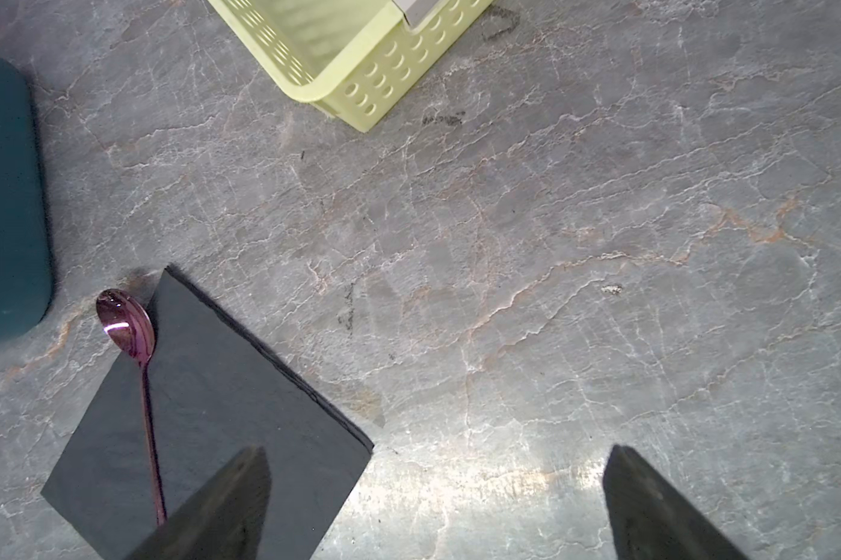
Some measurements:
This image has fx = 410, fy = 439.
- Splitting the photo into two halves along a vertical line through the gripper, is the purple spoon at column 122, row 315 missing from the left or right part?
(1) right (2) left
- (1) right
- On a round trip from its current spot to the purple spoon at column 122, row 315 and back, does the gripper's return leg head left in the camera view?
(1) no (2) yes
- (1) no
